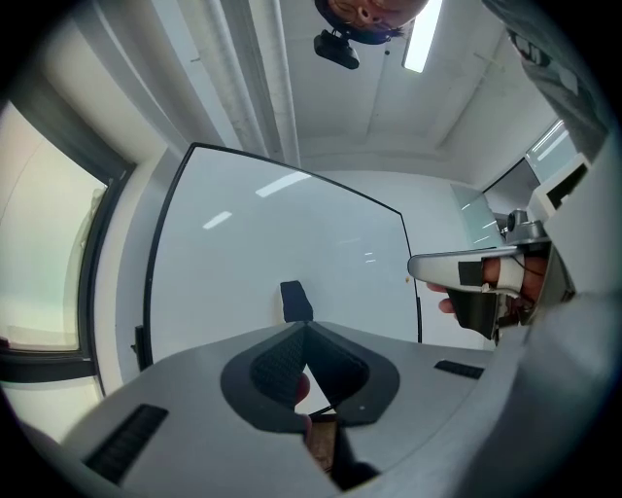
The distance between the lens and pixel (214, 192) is 35.6 centimeters.
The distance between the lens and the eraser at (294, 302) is 36.4 centimeters.
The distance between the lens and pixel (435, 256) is 9.2 centimeters.
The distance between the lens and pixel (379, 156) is 177.1 centimeters.
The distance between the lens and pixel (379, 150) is 173.5 centimeters.
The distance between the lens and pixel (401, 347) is 6.1 centimeters.
